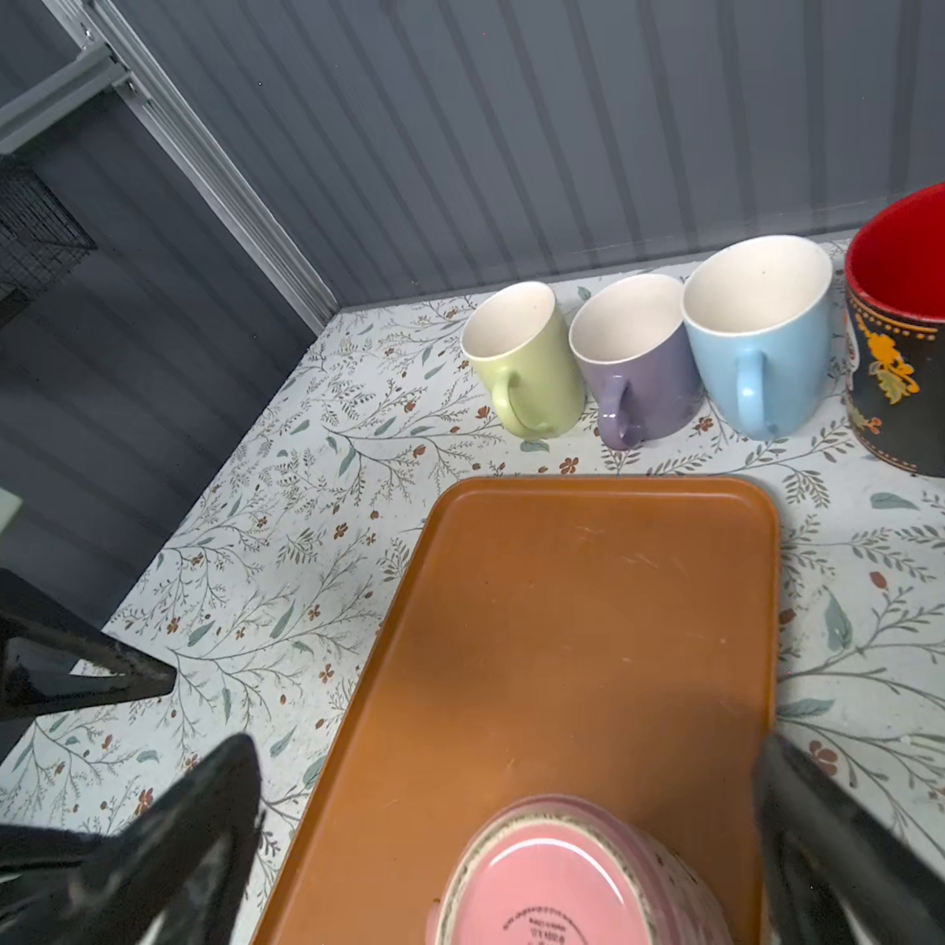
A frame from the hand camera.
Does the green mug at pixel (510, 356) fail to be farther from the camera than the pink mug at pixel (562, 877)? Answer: no
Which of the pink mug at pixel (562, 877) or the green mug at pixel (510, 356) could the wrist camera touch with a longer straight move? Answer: the green mug
